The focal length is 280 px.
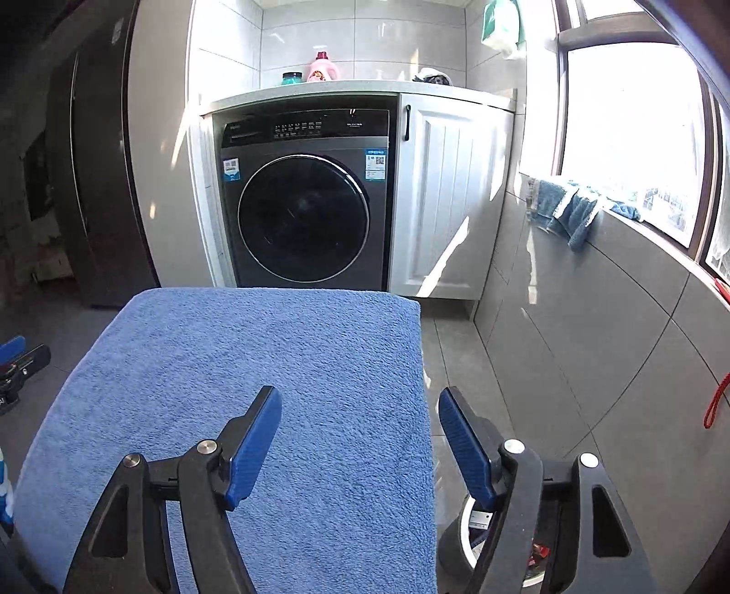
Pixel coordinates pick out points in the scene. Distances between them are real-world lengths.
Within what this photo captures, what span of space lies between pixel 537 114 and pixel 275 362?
102.8 centimetres

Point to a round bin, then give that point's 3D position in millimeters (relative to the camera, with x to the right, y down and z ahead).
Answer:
(466, 535), at (169, 346, 325)

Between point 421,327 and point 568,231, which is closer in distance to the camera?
point 568,231

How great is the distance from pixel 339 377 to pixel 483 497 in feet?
0.936

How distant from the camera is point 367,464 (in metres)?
0.247

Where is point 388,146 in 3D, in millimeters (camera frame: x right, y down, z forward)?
(91, -555, 787)

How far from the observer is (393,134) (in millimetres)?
770

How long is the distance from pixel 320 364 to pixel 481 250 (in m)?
0.893

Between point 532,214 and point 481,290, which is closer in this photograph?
point 532,214

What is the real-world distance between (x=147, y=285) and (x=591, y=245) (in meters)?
1.714

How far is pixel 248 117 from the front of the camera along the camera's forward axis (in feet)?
2.396

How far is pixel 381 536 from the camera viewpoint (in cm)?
18.8

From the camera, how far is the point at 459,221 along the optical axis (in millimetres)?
944

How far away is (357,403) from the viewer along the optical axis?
307 mm

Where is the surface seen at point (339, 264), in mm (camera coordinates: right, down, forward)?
(-76, -196, 1021)

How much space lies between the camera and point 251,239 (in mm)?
977

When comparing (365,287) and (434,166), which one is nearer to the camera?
(434,166)

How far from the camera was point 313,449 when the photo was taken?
26.0 centimetres

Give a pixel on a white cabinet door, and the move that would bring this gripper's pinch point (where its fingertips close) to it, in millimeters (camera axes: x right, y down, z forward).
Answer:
(447, 201), offset (309, -449, 772)
